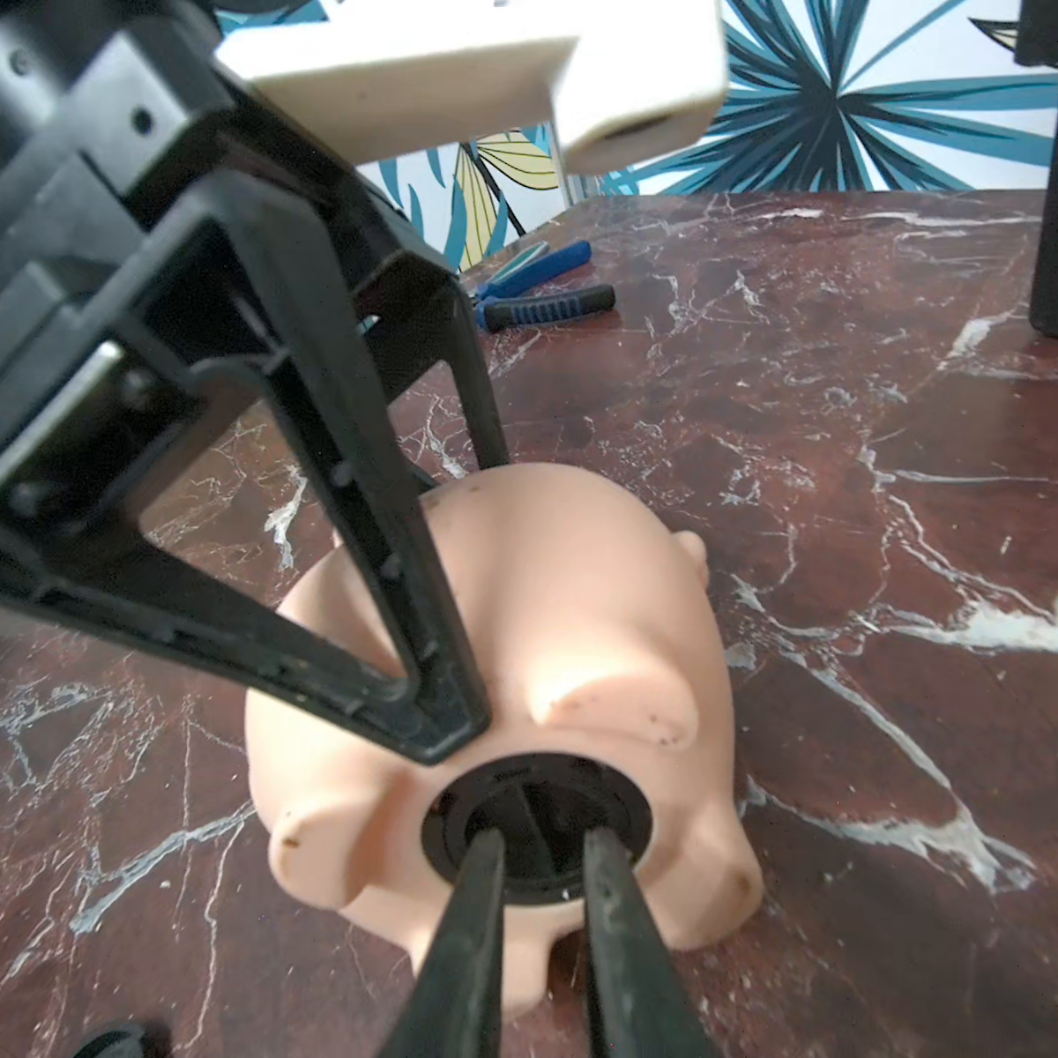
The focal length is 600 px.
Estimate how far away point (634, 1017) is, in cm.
6.1
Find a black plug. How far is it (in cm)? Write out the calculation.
Position in the image: (538, 815)
Endpoints: (421, 829), (651, 829)
Apparent span = 651 - 421 = 230 px
True span ~ 4.3 cm
Distance = focal length * true span / apparent span = 600 * 4.3 / 230 = 11.2 cm
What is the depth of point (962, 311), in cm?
29.6
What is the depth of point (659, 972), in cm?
6.6
